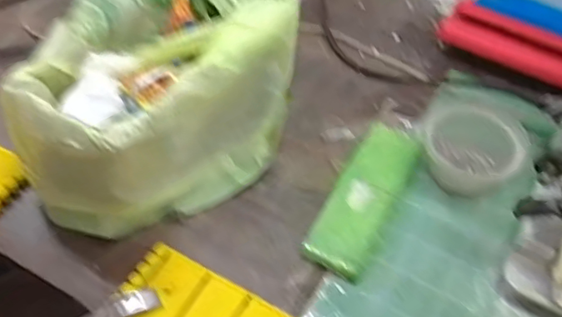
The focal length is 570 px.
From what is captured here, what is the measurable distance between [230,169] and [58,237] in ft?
0.56

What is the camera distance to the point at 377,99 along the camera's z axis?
654mm

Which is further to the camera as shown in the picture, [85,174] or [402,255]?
[402,255]

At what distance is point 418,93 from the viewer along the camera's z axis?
0.66m

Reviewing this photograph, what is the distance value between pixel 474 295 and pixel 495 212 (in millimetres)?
101

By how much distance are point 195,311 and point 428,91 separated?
37.3 centimetres

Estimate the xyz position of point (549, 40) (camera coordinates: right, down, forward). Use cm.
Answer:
(30.7, -13.5, 64.9)

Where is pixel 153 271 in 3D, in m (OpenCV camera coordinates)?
(-0.110, 0.098, 0.489)

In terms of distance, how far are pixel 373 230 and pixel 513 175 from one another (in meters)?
0.15

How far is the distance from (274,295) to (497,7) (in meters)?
0.45

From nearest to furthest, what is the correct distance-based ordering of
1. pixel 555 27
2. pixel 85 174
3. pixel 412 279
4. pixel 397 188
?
pixel 85 174, pixel 412 279, pixel 397 188, pixel 555 27

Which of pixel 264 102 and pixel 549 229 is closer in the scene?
pixel 549 229

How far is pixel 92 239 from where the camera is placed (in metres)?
0.52

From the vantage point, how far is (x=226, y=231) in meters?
0.54

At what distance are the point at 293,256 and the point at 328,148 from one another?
0.13 metres

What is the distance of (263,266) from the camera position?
517 mm

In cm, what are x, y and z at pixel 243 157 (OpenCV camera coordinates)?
(-3.9, -0.1, 58.1)

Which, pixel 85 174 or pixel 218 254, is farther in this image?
pixel 218 254

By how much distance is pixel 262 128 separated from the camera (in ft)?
1.92

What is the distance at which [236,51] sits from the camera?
1.785 feet

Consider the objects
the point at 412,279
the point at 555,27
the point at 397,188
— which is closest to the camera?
the point at 412,279

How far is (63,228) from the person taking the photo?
517mm

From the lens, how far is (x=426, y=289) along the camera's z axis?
50.5cm
